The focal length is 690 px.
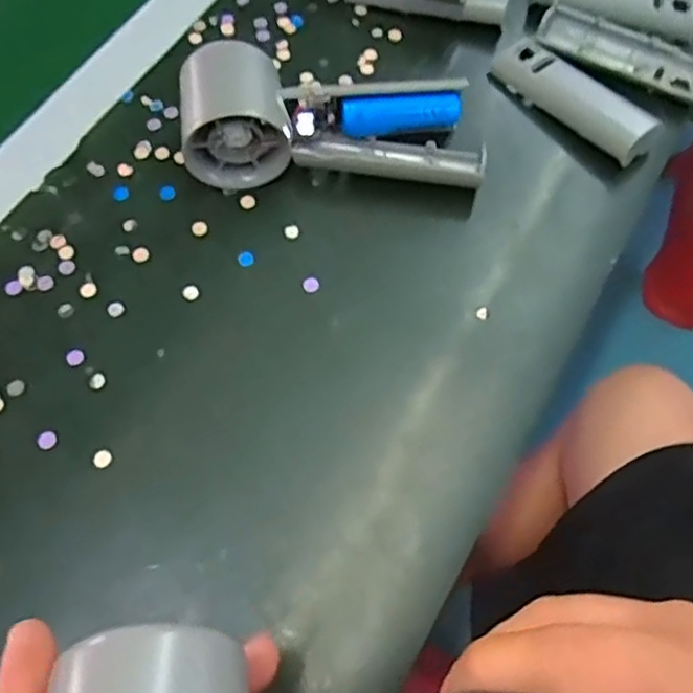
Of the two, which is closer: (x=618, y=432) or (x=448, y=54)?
(x=448, y=54)

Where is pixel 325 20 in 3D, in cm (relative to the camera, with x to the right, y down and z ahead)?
(-1.4, -21.4, 45.0)

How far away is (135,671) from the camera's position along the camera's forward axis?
0.592 feet

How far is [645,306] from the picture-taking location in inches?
51.11

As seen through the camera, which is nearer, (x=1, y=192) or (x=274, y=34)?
(x=1, y=192)

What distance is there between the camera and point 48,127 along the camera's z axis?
0.409 metres

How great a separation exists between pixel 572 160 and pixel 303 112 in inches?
6.33

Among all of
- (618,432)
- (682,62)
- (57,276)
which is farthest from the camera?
(618,432)

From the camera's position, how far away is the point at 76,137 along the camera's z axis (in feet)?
1.328

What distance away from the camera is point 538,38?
428 mm

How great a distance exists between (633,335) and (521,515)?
0.718 meters

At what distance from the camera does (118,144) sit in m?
0.404

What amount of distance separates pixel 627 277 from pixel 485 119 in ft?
3.324

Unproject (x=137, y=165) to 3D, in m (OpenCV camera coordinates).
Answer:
(-0.121, -0.105, 0.398)

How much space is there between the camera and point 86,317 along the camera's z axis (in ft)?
1.169

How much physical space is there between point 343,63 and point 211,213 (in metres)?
0.135

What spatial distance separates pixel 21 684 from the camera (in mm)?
202

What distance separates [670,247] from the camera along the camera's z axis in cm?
126.6

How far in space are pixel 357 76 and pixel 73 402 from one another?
0.259m

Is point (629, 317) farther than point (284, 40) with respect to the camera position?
Yes

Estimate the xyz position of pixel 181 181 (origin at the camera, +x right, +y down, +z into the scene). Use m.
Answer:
(-0.095, -0.095, 0.393)

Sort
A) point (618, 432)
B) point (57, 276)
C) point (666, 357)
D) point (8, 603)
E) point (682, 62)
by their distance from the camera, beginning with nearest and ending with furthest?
point (8, 603) < point (57, 276) < point (682, 62) < point (618, 432) < point (666, 357)

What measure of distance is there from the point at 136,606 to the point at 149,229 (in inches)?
7.75
